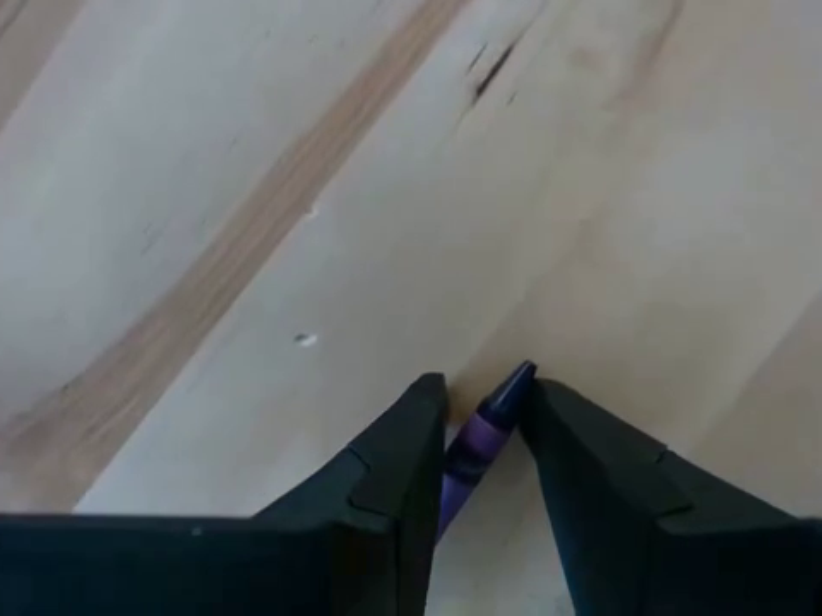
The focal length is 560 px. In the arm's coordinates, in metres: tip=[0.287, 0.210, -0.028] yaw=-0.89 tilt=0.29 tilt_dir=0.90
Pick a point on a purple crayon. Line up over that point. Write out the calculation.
Purple crayon: pixel (476, 449)
Spot straight below the gripper: (496, 409)
Offset right in the picture ≈ -0.004 m
Offset up in the picture ≈ -0.002 m
Picture right, in the arm's axes = (cos(yaw), sin(yaw)) = (cos(-0.89), sin(-0.89)) = (0.629, -0.777)
Picture up, in the arm's axes = (-sin(yaw), cos(yaw)) = (0.777, 0.629)
Move = offset right × picture right + offset up × picture up = -0.004 × (0.629, -0.777) + (-0.002) × (0.777, 0.629) = (-0.004, 0.002) m
Goal = tip + move = (0.287, 0.210) + (-0.004, 0.002) = (0.283, 0.212) m
Distance to move = √((-0.004)² + 0.002²) = 0.004 m
Lined up before moving (within 0.02 m)? 0.004 < 0.02, so yes
